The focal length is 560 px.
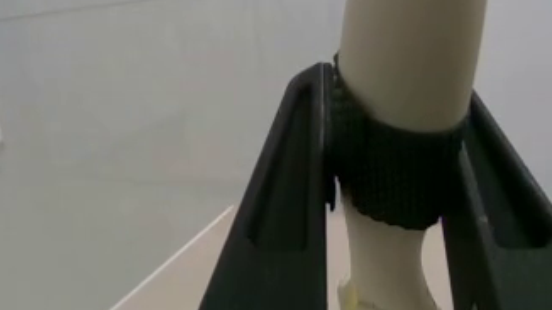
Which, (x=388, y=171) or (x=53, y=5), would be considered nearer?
(x=388, y=171)

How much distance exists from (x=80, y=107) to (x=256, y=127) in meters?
0.453

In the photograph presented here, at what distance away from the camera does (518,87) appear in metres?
2.000

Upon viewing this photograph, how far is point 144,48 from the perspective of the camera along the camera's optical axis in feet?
2.542

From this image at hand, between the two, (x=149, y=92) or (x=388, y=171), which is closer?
(x=388, y=171)

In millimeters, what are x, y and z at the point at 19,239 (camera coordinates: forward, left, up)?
(620, 269, -88)

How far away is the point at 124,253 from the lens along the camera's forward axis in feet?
2.530

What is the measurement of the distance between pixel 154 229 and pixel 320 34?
717mm

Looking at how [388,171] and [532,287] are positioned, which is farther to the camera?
[388,171]

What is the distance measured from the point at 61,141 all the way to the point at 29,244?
4.63 inches

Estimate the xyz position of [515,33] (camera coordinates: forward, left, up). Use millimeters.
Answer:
(1935, -886, 452)

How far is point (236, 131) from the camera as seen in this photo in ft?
3.341

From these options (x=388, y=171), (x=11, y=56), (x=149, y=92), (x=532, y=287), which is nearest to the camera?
(x=532, y=287)

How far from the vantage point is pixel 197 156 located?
2.986 feet

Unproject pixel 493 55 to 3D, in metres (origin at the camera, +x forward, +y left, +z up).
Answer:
(1.978, -0.815, 0.376)

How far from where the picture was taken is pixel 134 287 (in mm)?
797

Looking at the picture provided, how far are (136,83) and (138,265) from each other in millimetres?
251

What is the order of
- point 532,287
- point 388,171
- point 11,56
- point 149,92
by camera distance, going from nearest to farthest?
point 532,287 < point 388,171 < point 11,56 < point 149,92

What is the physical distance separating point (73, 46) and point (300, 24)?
0.682 meters

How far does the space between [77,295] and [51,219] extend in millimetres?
107

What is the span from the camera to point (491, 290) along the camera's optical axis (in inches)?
2.71

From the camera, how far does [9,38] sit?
0.586m

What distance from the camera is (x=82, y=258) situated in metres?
0.702
